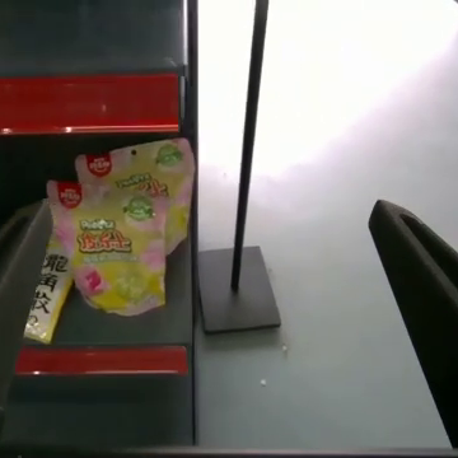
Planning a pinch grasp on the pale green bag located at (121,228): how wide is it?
0.147 m
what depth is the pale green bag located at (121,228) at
0.562 m
